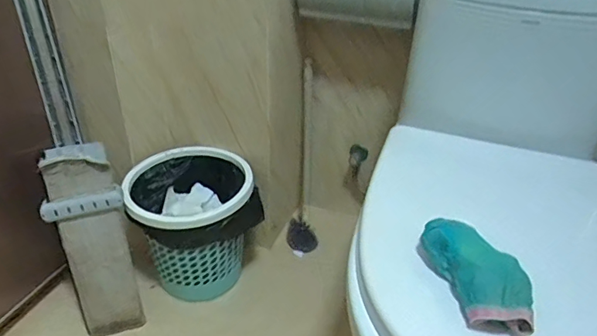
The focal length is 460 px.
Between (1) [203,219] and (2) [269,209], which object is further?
(2) [269,209]

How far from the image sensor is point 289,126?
1.118 metres

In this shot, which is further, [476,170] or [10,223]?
[10,223]

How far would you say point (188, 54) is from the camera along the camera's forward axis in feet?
3.203

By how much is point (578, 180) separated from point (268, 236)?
692 mm

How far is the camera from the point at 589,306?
2.899 feet

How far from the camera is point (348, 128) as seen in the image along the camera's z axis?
1.154 m

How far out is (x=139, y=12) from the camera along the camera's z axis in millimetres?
947

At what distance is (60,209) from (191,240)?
245mm

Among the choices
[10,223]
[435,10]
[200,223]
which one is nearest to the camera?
[435,10]

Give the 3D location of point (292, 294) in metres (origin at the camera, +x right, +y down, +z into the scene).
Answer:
(-0.015, 0.298, 1.095)

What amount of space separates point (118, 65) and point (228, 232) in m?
0.402

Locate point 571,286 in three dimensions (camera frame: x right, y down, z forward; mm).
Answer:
(527, 229, 888)

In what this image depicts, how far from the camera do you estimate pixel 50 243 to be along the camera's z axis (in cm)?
103.4

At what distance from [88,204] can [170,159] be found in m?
0.223

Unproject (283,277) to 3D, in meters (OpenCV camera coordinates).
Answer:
(-0.036, 0.268, 1.138)

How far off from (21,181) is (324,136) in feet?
2.260

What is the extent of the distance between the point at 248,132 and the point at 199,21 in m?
0.251

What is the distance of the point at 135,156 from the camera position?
3.374 ft

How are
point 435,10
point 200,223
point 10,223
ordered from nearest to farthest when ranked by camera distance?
point 435,10, point 200,223, point 10,223

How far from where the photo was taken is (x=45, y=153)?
2.752 ft

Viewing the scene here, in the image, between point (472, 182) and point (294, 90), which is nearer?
point (472, 182)

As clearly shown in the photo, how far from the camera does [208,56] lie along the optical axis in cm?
96.4
